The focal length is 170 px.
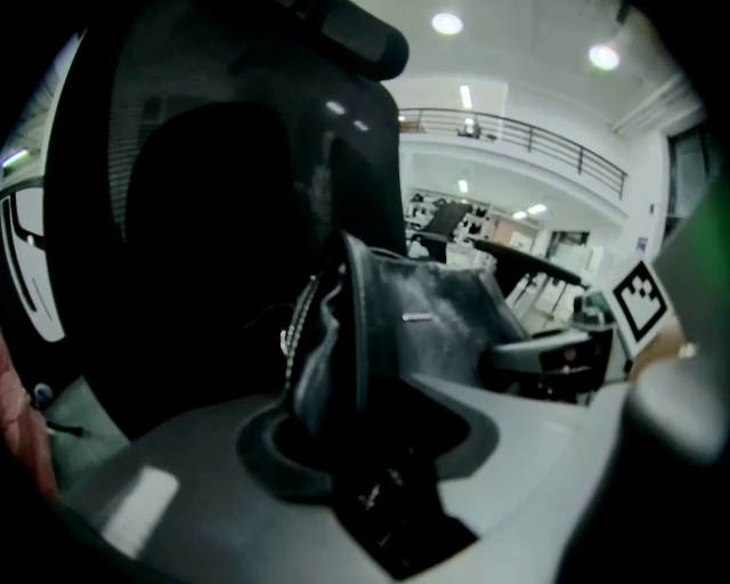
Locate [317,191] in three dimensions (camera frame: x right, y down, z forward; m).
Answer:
(-0.053, -0.111, 0.167)

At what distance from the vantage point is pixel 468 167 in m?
2.910

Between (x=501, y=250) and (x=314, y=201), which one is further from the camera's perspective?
(x=501, y=250)

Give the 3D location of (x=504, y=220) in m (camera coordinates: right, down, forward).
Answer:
(3.450, -1.797, 3.417)

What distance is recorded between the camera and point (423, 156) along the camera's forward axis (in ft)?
10.288

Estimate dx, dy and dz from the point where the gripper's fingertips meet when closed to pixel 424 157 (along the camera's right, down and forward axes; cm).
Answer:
(130.6, -308.0, 305.3)

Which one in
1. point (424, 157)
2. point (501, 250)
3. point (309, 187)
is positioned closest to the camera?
point (309, 187)

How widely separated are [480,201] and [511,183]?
0.869 metres

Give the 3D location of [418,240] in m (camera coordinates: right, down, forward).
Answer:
(0.411, -0.418, 1.302)

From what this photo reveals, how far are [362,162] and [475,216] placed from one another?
4464mm

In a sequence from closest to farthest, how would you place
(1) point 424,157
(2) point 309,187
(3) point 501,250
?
(2) point 309,187, (3) point 501,250, (1) point 424,157

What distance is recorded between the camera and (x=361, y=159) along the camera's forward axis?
217 millimetres

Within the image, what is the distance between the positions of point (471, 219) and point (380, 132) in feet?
14.185

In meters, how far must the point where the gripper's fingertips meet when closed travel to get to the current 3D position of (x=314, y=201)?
0.172

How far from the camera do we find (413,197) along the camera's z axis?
3.498 meters

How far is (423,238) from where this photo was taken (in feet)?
4.156

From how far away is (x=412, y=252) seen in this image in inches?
50.67

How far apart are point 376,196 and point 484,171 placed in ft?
14.258

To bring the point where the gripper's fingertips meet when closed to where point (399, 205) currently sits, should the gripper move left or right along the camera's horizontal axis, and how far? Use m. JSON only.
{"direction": "right", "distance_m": 0.059}

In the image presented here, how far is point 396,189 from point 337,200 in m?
0.173

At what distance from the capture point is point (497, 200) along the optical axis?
3434 mm

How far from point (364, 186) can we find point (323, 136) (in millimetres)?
92

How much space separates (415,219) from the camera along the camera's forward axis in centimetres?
353.4

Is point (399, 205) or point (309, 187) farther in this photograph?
point (399, 205)

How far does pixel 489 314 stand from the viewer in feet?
0.516
